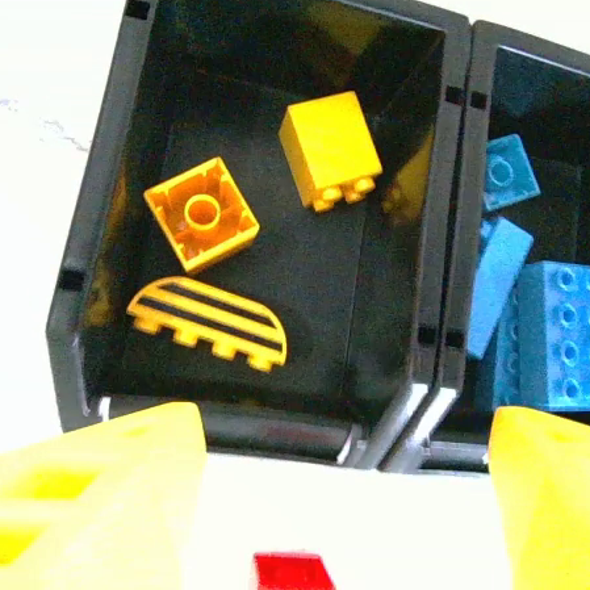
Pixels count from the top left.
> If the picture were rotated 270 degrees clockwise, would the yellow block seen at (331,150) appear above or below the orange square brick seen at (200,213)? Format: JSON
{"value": "above"}
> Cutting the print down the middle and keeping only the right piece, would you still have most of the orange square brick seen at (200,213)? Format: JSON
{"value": "no"}
